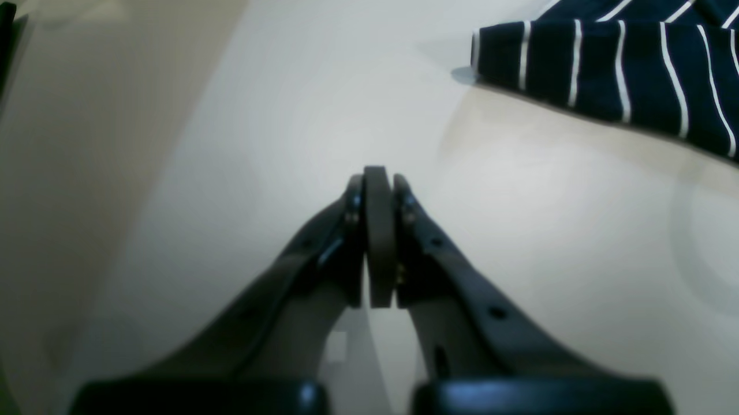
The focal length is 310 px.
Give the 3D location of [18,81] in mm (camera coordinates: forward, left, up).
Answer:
(274, 322, 117)

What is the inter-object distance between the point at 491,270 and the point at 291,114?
0.165 m

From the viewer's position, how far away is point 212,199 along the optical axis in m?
0.222

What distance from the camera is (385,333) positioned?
0.184m

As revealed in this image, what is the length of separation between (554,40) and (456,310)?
0.619 feet

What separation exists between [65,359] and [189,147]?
179 millimetres

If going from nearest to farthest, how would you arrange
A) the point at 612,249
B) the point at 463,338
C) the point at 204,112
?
the point at 463,338 → the point at 612,249 → the point at 204,112

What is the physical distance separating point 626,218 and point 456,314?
15.3cm

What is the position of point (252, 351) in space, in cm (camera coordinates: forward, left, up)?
(5.3, 2.1, -2.4)

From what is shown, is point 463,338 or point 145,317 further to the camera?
point 145,317

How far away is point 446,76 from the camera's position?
0.199m

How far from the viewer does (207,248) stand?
21.6 centimetres

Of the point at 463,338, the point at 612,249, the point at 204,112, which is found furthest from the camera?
the point at 204,112

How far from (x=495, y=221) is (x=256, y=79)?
193mm

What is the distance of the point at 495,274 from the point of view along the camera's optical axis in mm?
174

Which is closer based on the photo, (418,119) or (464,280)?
(464,280)

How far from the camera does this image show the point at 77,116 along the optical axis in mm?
258

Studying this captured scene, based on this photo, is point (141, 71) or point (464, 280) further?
point (141, 71)

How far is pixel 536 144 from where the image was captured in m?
0.181

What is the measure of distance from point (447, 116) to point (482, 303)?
0.503 ft

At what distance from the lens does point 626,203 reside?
0.544 feet

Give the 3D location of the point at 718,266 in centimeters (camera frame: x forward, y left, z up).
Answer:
(15.3, -17.1, -2.8)

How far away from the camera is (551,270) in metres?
0.169
